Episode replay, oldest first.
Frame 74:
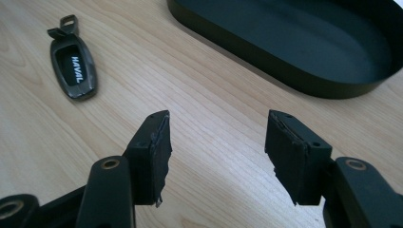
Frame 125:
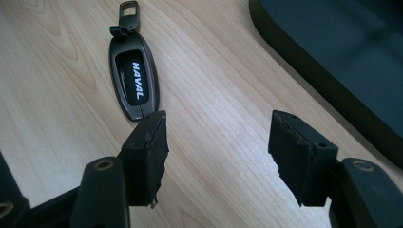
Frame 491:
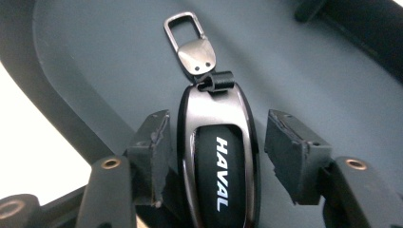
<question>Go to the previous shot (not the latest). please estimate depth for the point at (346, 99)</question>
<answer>17.5 centimeters</answer>
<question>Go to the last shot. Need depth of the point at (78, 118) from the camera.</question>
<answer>12.3 centimeters</answer>
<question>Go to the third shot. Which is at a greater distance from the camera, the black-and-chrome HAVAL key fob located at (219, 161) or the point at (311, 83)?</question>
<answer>The point at (311, 83)</answer>
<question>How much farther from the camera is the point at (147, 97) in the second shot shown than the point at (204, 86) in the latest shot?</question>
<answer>9.0 centimeters</answer>
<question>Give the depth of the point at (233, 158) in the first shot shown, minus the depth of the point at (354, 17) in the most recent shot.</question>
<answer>7.2 centimeters</answer>
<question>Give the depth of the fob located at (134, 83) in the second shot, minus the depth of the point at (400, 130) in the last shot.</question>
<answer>7.5 centimeters</answer>
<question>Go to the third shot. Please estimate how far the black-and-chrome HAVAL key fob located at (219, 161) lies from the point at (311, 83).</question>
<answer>7.7 centimeters</answer>
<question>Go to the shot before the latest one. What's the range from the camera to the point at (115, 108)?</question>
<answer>19.5 centimeters</answer>
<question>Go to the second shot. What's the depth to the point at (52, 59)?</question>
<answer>21.1 centimeters</answer>
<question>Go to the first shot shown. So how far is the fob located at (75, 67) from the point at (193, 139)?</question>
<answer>15.5 centimeters</answer>
